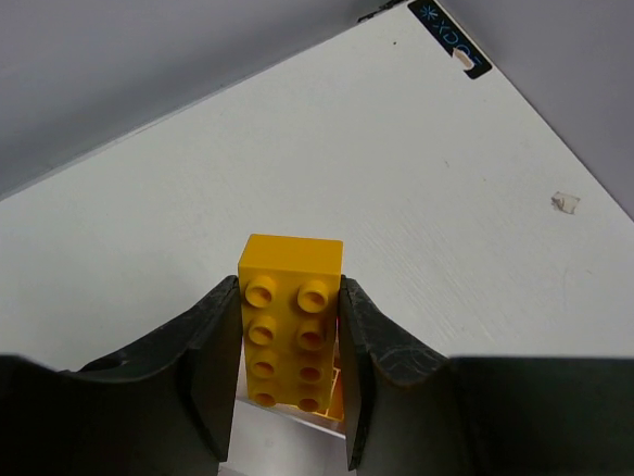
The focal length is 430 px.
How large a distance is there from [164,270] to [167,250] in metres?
0.016

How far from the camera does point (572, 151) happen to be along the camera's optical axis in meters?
0.439

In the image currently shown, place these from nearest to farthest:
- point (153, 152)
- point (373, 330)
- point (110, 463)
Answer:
point (110, 463)
point (373, 330)
point (153, 152)

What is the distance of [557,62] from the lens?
1.330 feet

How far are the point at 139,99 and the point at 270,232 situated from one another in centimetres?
17.3

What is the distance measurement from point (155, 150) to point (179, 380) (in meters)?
0.319

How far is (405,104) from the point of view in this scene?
0.417m

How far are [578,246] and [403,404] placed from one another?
0.430 metres

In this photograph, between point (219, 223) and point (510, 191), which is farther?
point (510, 191)

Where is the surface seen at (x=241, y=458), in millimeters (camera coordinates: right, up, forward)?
(-53, -153, 293)

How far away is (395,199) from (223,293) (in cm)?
28.3

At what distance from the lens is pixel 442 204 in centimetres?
39.0

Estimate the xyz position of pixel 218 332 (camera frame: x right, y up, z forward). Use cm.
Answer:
(-2.3, -2.2, 10.0)

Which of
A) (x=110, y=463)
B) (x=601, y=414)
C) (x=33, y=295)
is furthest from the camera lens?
(x=33, y=295)

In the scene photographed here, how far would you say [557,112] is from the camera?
0.430 m

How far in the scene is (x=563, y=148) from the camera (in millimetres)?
437

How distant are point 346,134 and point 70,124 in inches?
9.43

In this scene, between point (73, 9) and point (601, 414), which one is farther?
point (73, 9)

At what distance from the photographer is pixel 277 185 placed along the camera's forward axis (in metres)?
0.365

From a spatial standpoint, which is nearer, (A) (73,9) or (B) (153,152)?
(A) (73,9)

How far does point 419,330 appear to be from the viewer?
0.349 m

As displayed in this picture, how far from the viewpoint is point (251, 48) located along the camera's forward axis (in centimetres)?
42.0

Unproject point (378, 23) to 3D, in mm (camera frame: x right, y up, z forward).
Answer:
(64, 223, 443)
